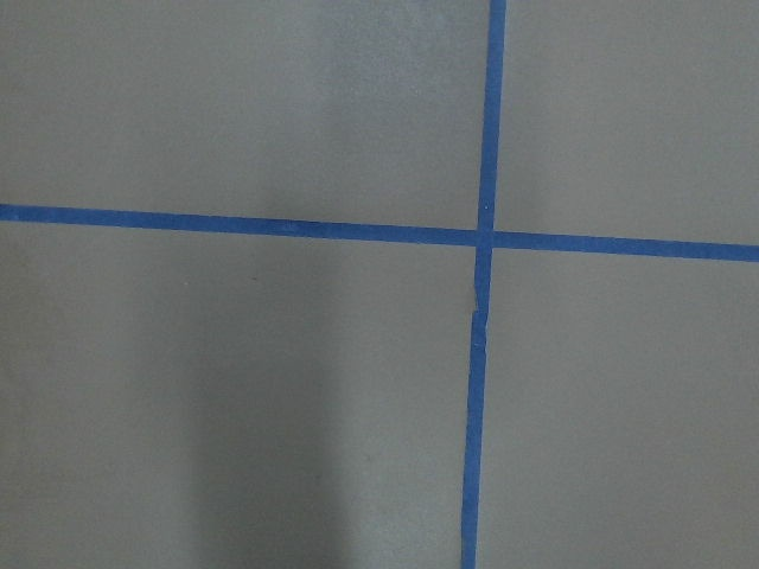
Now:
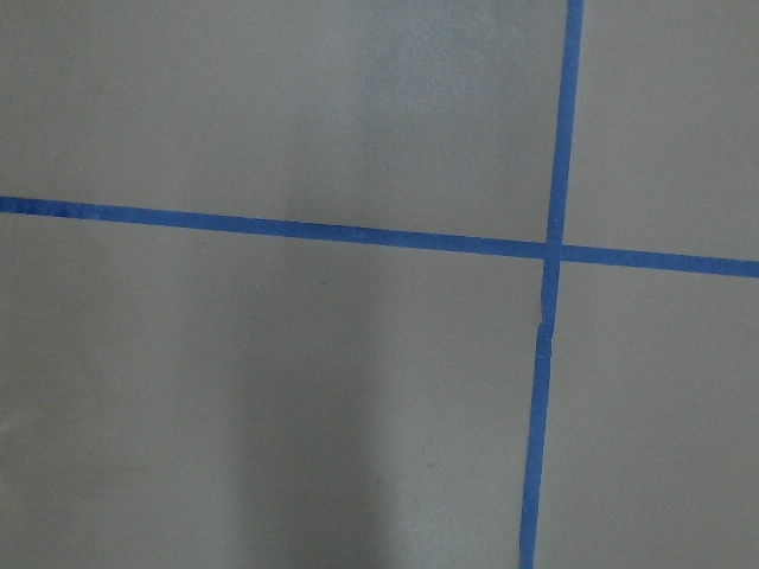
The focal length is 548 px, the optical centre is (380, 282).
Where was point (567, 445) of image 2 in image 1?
[505, 431]
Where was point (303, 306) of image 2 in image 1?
[234, 302]
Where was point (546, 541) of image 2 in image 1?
[487, 528]
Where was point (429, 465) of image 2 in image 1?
[369, 458]
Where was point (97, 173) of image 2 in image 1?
[16, 172]
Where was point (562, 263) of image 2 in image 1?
[494, 250]
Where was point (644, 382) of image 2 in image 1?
[578, 365]
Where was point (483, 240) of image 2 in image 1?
[415, 229]
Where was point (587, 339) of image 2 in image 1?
[521, 325]
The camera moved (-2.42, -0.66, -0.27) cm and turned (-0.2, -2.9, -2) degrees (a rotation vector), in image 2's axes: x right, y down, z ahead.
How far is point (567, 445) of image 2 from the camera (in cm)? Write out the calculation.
Same point in image 1: (505, 431)
Lens distortion: small
With the camera's turn undone = (505, 431) rotated by (0.2, 2.9, 2) degrees = (529, 436)
Parallax in x = 529 − 567 = -38 px
Pixels from centre = 529 − 380 = 149 px
Depth = (focal length × move right − pixels from centre × move ahead) ÷ parallax = (548 × (-2.42) − 149 × (-0.27)) ÷ (-38) = (-1326.16 − (-40.23)) ÷ (-38) = -1285.93 ÷ (-38) = 33.8 cm
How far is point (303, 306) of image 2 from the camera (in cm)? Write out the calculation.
Same point in image 1: (234, 302)
Lens distortion: small
With the camera's turn undone = (234, 302) rotated by (0.2, 2.9, 2) degrees = (263, 295)
Parallax in x = 263 − 303 = -40 px
Pixels from centre = 263 − 380 = -117 px
Depth = (focal length × move right − pixels from centre × move ahead) ÷ parallax = (548 × (-2.42) − (-117) × (-0.27)) ÷ (-40) = (-1326.16 − 31.59) ÷ (-40) = -1357.75 ÷ (-40) = 33.9 cm
